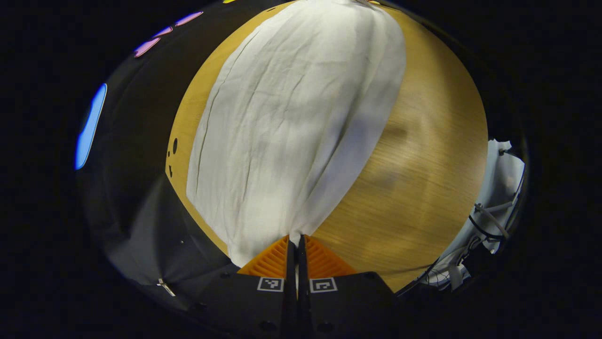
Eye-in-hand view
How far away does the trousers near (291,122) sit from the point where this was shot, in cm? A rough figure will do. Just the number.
14
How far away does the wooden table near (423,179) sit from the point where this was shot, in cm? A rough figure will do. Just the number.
9
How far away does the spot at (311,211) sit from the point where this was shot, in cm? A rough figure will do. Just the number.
14
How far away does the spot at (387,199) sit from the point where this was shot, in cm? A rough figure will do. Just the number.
11
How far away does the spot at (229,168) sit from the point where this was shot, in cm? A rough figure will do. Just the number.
19
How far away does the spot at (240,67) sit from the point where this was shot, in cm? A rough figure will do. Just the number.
19
